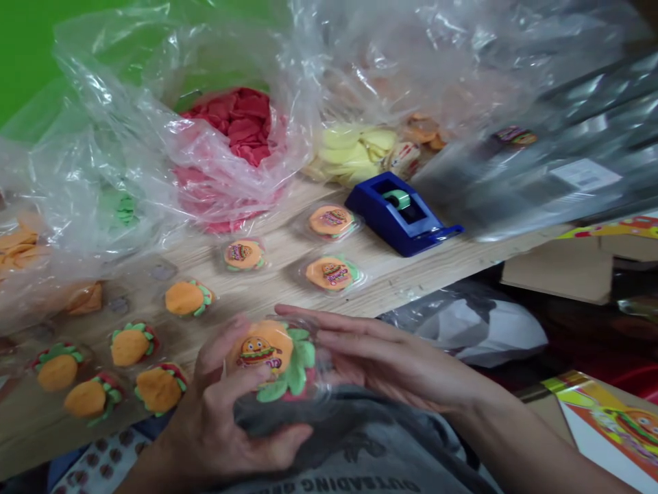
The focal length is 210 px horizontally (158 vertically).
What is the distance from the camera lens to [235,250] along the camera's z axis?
0.291 m

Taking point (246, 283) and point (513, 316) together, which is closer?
point (246, 283)

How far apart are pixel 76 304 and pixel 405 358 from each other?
437 millimetres

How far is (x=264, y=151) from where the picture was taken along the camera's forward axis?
1.196ft

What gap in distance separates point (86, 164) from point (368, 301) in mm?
449

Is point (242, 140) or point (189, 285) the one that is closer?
point (189, 285)

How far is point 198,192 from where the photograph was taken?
0.264 m

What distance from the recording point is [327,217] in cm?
33.4

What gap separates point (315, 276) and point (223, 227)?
187 millimetres

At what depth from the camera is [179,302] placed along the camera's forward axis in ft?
0.843

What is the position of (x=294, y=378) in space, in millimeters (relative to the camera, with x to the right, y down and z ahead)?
(-24, 125, 155)

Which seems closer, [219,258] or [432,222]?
[219,258]

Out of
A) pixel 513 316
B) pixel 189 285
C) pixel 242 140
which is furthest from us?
pixel 513 316

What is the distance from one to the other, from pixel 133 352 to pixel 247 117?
53.0cm

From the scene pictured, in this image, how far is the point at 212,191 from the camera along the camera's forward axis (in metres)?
0.267

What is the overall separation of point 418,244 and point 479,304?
680 millimetres

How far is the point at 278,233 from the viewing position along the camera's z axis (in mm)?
359

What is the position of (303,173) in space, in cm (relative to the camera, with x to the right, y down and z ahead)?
(-4.3, -16.5, 37.5)

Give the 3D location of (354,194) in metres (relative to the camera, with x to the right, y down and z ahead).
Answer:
(0.035, -0.105, 0.363)

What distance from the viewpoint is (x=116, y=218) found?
0.868 ft

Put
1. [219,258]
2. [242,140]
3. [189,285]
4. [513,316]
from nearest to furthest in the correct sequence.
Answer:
[189,285]
[219,258]
[242,140]
[513,316]

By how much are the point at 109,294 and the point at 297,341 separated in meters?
0.355

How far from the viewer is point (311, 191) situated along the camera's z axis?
1.308ft
